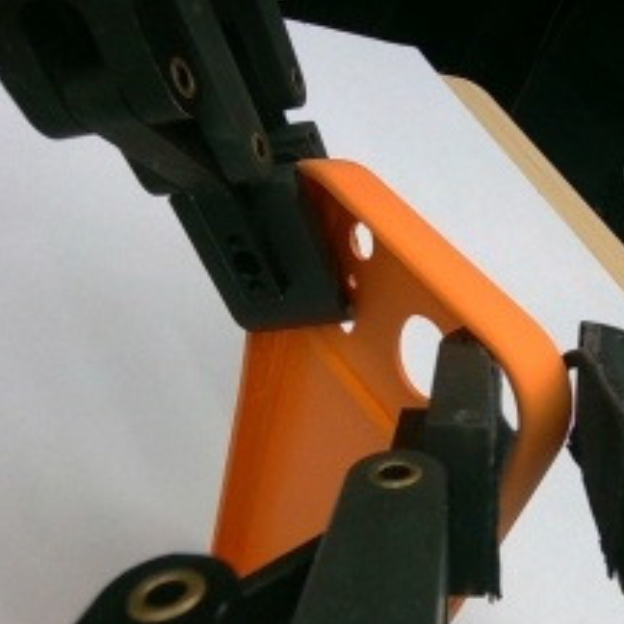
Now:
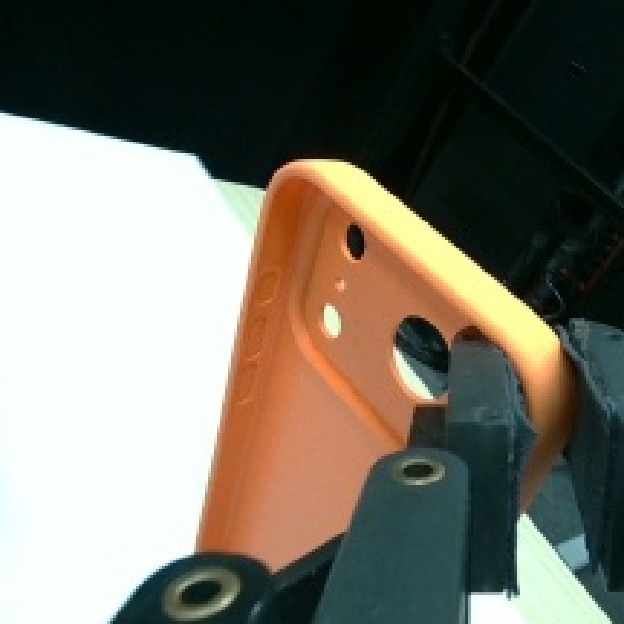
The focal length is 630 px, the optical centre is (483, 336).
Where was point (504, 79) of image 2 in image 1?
out of view
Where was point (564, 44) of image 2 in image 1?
out of view
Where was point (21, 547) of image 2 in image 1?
hidden
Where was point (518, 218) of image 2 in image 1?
out of view
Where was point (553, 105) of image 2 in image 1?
out of view
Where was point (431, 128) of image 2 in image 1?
out of view
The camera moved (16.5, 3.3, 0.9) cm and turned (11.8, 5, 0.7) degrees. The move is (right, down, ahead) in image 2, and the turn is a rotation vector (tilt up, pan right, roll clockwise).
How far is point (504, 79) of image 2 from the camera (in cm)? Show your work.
In image 1: out of view, so can't triangulate
Estimated depth ≈ 153.1 cm
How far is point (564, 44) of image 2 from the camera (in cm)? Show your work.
In image 1: out of view, so can't triangulate
Estimated depth ≈ 148.3 cm
